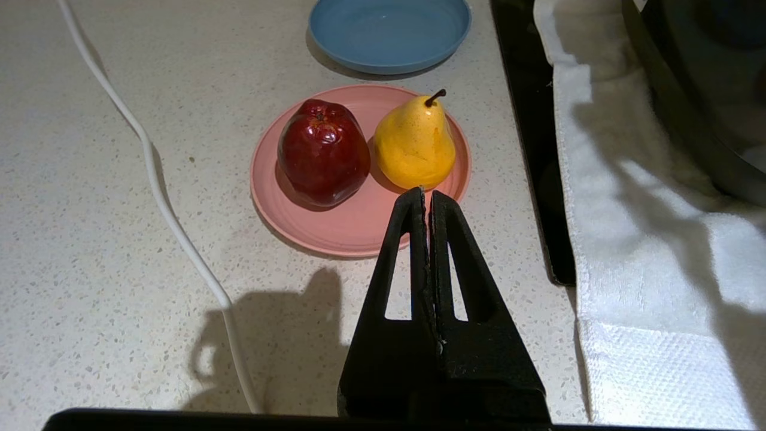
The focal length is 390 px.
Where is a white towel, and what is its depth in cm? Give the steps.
Location: (628, 239)
Endpoints: (568, 225), (740, 202)
Span in pixels = sqrt((740 - 568)**2 + (225 - 202)**2) = 174 px
Physical span ~ 15.3 cm
Distance from the camera = focal length * physical span / span in pixels = 390 * 15.3 / 174 = 34.3 cm
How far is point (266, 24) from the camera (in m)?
0.52
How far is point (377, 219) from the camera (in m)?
0.35
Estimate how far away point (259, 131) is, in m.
0.41
